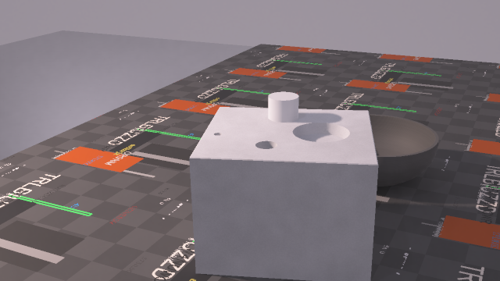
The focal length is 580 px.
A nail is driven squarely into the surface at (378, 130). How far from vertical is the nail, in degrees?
72 degrees.
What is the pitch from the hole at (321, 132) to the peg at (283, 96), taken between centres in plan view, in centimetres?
3.7 cm.
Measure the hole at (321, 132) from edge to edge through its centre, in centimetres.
3.6 cm.
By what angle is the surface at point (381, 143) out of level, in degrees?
49 degrees.
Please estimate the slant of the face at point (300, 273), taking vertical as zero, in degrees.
0 degrees.
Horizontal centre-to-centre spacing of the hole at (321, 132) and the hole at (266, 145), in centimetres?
4.1 cm.
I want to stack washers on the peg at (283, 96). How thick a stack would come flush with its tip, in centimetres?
1.5 cm.
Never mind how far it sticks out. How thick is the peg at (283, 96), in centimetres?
2.1 cm.
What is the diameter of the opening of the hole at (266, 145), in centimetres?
1.3 cm.
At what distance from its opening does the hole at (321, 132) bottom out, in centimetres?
0.8 cm.
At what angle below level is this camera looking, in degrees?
21 degrees.
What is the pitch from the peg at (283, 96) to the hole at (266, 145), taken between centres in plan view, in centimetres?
5.3 cm.
